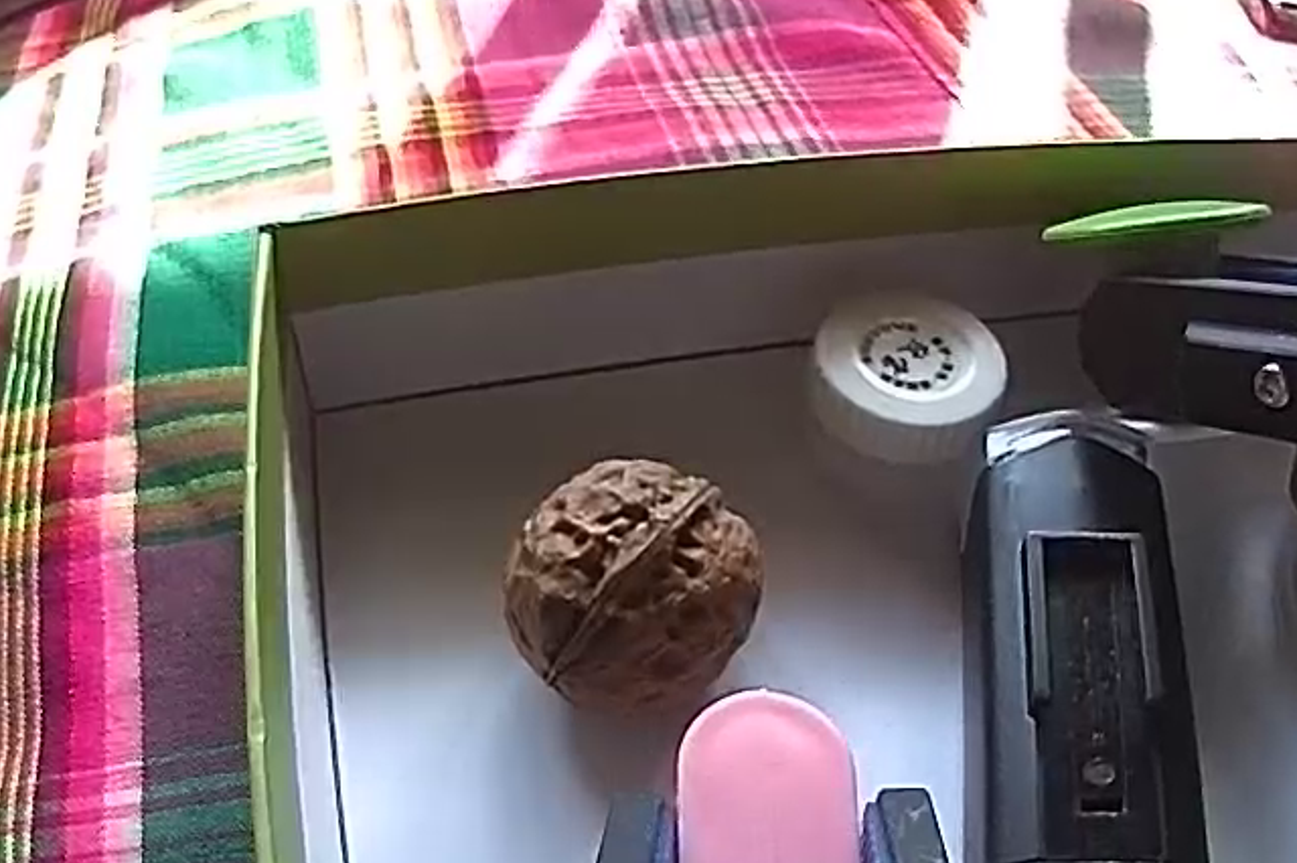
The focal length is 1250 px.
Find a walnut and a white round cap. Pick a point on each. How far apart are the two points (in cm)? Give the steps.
Walnut: at (637, 584), depth: about 13.6 cm
White round cap: at (906, 373), depth: about 16.5 cm
Gap across the image: about 4.2 cm
Depth gap = 16.5 - 13.6 = 2.9 cm
Total distance = sqrt(gap across the image^2 + depth gap^2) = sqrt(4.2^2 + 2.9^2) = 5.1 cm
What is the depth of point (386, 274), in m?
0.16
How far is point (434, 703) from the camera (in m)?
0.15
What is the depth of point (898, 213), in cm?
17.7
